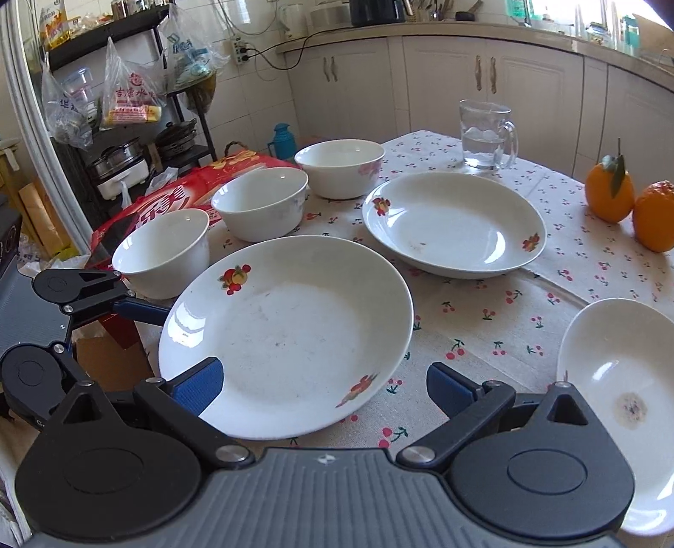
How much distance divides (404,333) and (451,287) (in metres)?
0.09

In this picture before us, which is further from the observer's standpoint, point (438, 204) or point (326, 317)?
point (438, 204)

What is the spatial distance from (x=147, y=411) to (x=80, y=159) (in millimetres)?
1612

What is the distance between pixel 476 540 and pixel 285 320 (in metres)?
0.22

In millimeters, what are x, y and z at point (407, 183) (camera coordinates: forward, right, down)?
(350, 82, -105)

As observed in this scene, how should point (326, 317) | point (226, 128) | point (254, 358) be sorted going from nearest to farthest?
point (254, 358) → point (326, 317) → point (226, 128)

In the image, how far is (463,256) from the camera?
0.932ft

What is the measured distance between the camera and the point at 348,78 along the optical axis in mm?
1404

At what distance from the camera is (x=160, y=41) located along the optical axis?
1.06 m

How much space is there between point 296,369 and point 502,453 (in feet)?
0.57

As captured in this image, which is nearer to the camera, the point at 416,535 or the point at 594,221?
the point at 416,535

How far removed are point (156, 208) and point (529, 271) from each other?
2.084 ft

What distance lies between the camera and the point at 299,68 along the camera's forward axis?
1.59 meters

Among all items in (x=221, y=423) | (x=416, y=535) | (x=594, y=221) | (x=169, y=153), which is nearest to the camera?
(x=416, y=535)

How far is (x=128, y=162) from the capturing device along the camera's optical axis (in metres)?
1.02

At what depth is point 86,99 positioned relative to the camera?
859 millimetres

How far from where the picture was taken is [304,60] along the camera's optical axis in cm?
150.9

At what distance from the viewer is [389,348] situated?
7.58 inches

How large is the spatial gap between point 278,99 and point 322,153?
163.3 centimetres

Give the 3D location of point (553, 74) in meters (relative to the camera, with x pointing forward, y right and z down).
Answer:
(0.718, 0.733, -0.683)

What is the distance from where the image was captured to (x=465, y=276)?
0.24 m

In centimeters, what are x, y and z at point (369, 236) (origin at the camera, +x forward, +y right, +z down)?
(32.9, 3.4, -3.9)

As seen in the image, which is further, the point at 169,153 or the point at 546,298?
the point at 169,153
